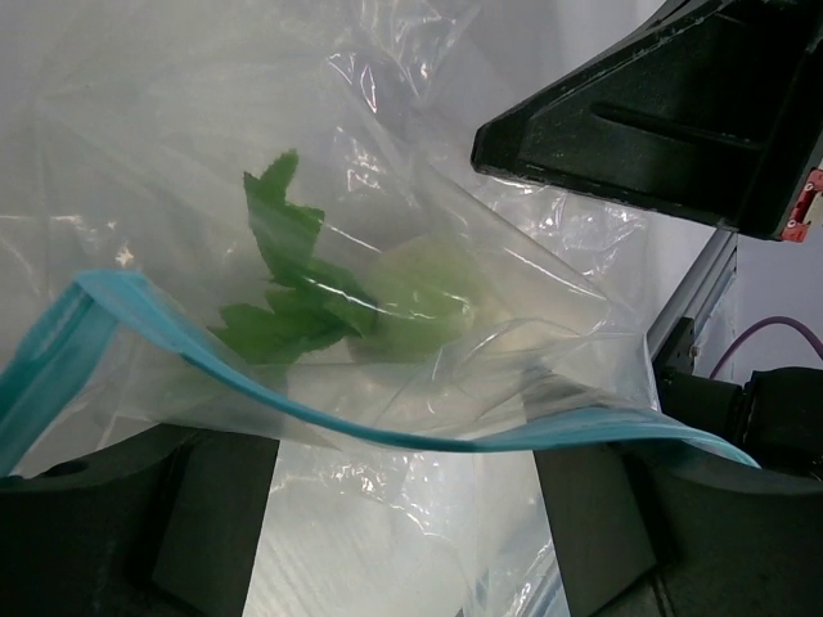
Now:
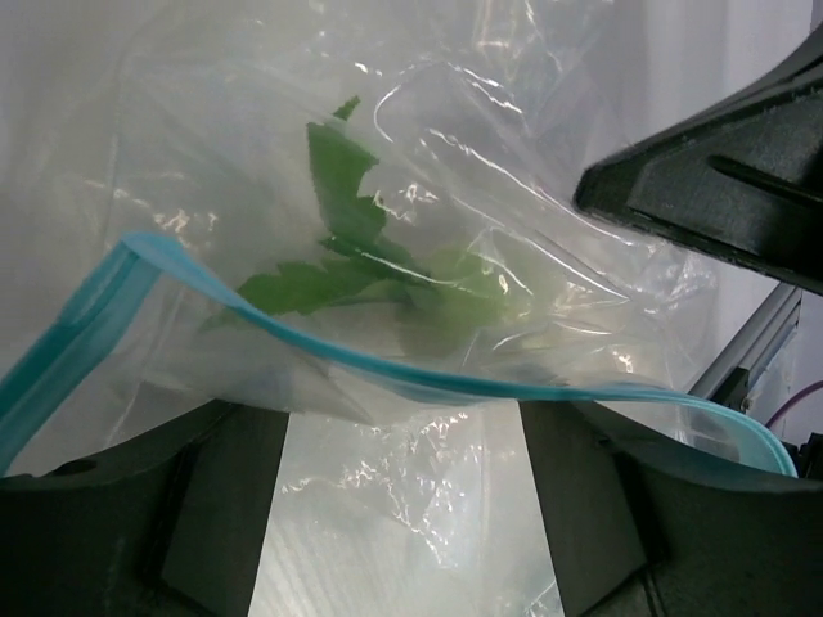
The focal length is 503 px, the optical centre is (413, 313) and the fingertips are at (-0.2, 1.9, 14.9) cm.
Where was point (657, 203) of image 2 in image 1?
[548, 154]
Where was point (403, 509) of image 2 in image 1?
[379, 488]
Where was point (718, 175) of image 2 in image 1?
[601, 121]
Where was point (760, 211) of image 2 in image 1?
[647, 151]
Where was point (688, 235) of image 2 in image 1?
[581, 182]
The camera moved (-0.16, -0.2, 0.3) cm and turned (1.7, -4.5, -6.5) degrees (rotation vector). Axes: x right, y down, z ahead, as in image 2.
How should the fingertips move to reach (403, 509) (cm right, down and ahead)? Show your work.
Same point in image 1: (379, 488)
Lens distortion: small
Without the rotation = (379, 488) rotated by (-1.7, 4.5, 6.5) degrees = (398, 501)
Parallax in y = 501 - 509 = -8 px, too small to triangulate
Depth by eye ≈ 19.9 cm
Right of the camera = (x - centre x) * depth / focal length = (403 - 413) * 19.9 / 503 = -0.4 cm
Down from the camera = (y - centre y) * depth / focal length = (509 - 313) * 19.9 / 503 = 7.8 cm
Offset = (right, down, depth) - fingertips = (-0.4, 7.8, 19.9) - (-0.2, 1.9, 14.9) = (-0.2, 5.9, 5.0) cm
Would the fingertips close on that exact spot? no
